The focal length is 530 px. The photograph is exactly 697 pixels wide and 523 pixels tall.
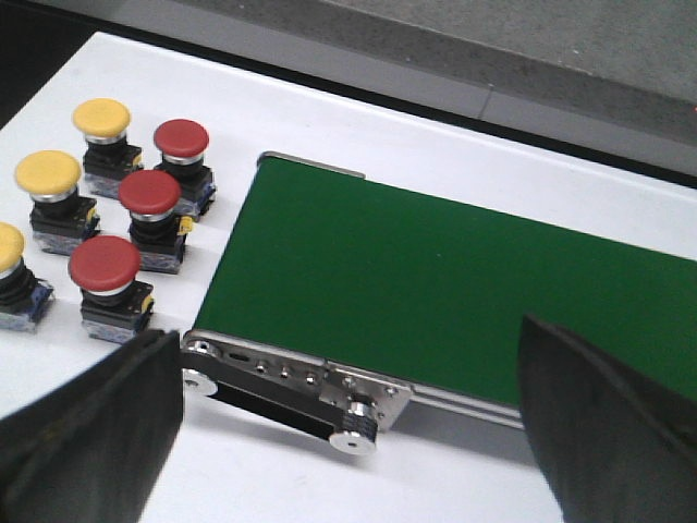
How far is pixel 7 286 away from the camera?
12.43 inches

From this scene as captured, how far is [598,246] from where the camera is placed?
39.3 cm

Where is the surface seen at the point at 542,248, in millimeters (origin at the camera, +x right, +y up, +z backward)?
(138, -8, -382)

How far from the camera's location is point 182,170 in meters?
0.39

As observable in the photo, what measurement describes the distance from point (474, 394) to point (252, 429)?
0.14m

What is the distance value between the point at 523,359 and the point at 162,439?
0.07 m

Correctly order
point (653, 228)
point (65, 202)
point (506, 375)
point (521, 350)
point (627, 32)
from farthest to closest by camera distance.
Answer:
point (627, 32), point (653, 228), point (65, 202), point (506, 375), point (521, 350)

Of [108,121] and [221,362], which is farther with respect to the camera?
[108,121]

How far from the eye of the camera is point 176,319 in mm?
373

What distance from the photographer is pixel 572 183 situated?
0.54 meters

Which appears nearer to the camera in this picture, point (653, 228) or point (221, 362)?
point (221, 362)

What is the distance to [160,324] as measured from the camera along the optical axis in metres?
0.37

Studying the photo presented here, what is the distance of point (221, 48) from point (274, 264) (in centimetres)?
32.6

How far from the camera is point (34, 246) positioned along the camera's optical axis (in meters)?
0.39

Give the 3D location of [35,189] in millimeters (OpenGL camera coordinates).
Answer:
(-193, 30, -331)

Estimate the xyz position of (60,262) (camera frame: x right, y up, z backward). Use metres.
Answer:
(-0.207, -0.018, -0.385)

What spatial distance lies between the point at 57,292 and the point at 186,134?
5.52 inches

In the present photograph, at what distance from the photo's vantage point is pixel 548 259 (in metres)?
0.38

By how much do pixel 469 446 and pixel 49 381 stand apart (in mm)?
269

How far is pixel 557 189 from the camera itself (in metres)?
0.53

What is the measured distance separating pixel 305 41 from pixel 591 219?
0.33m

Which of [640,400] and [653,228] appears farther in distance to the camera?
[653,228]

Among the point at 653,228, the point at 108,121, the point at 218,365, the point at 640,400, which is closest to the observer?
the point at 640,400
